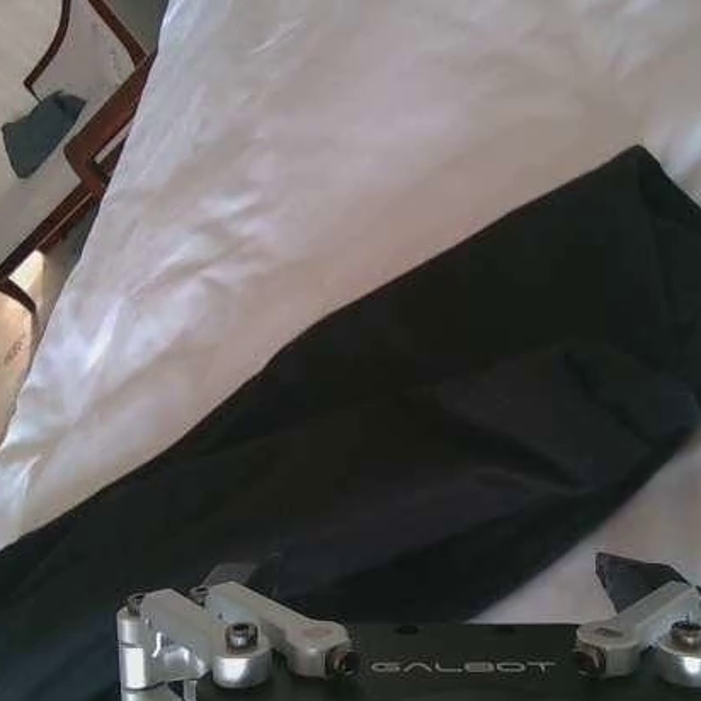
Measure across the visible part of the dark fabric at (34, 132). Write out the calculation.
Physical size ≈ 44.8 cm
Endpoints: (9, 158), (72, 95)
Size in the image = √((72 - 9)² + (158 - 95)²) = 89 px
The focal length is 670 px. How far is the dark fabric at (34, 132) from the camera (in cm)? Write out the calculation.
Distance from the camera = focal length × physical size / size in the image = 670 × 44.8 / 89 = 337.3 cm
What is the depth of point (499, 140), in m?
0.38
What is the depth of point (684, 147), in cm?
28.0
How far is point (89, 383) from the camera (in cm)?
60.8
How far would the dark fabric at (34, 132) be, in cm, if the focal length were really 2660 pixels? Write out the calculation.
Distance from the camera = focal length × physical size / size in the image = 2660 × 44.8 / 89 = 1339.0 cm
